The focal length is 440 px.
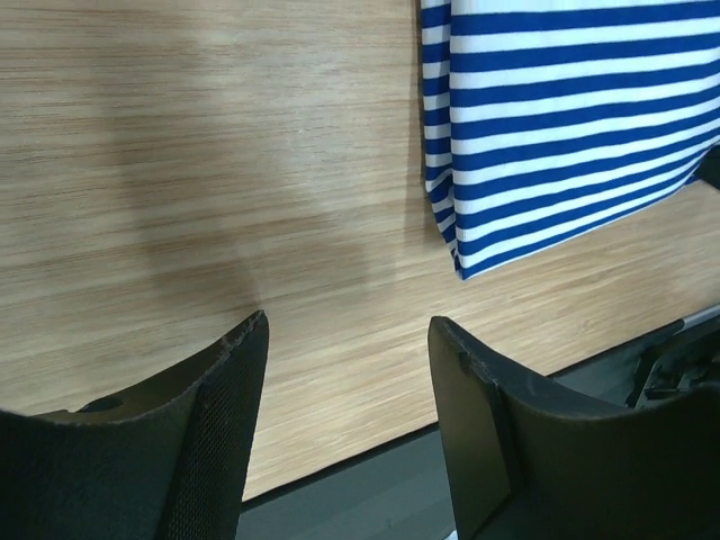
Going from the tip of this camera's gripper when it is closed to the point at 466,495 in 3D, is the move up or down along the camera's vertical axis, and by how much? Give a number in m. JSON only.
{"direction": "down", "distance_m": 0.035}

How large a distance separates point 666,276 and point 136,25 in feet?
1.024

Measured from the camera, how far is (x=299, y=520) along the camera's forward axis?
21.3 cm

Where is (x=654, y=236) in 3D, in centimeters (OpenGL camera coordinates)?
(16.9, 2.1, -25.2)

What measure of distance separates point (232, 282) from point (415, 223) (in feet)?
0.229

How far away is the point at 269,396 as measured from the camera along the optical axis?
171 mm

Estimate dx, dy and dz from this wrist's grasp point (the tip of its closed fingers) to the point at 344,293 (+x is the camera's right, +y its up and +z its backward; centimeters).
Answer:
(-0.3, 1.1, -1.6)

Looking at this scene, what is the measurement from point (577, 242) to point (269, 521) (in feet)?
0.656

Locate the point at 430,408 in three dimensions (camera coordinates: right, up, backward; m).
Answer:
(0.035, -0.070, -0.225)

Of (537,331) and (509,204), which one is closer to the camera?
(509,204)

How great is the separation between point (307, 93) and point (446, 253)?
8.6 cm

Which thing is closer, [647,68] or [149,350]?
[149,350]

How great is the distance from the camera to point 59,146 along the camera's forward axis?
10.5 centimetres

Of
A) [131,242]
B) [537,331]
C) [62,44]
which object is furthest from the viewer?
[537,331]

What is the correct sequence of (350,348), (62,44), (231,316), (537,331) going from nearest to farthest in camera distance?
(62,44)
(231,316)
(350,348)
(537,331)

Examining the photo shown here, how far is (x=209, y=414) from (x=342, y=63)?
0.328ft

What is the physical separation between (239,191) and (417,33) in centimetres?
7.2

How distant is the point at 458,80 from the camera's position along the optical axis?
0.129 meters

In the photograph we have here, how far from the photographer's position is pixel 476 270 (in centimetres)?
16.7

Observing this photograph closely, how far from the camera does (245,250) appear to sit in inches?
5.48

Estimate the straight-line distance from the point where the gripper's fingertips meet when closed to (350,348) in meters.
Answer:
0.032

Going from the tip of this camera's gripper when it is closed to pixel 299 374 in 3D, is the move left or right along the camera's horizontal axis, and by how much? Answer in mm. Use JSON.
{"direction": "left", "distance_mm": 21}

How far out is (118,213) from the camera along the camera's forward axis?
0.117 m

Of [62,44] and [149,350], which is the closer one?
[62,44]

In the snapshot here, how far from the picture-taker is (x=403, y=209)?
0.527ft

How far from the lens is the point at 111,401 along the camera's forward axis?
0.078m

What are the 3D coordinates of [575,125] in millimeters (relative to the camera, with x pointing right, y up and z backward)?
(77, 53, -157)
